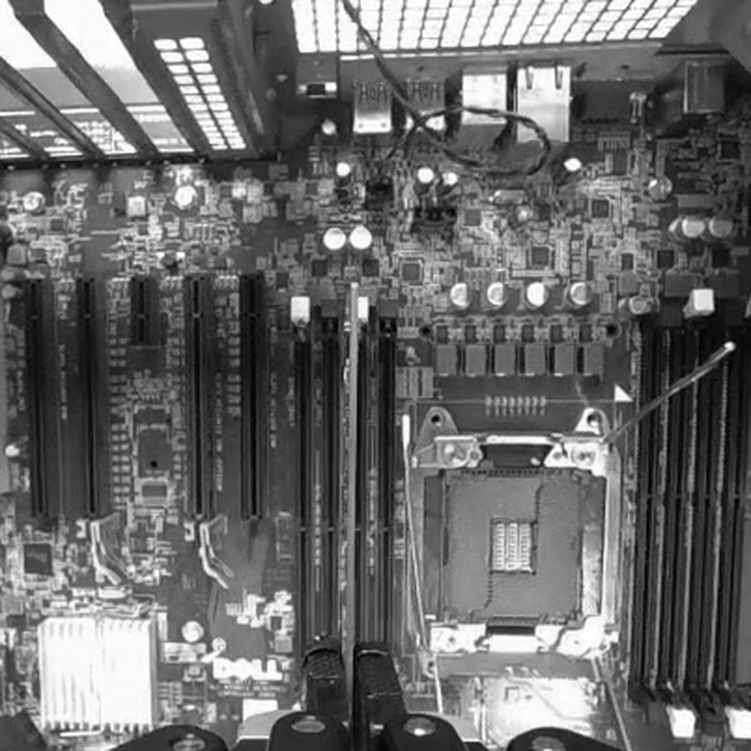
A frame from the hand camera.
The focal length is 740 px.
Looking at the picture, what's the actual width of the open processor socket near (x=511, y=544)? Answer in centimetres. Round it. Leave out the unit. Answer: 7
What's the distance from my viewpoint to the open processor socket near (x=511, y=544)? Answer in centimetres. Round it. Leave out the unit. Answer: 27
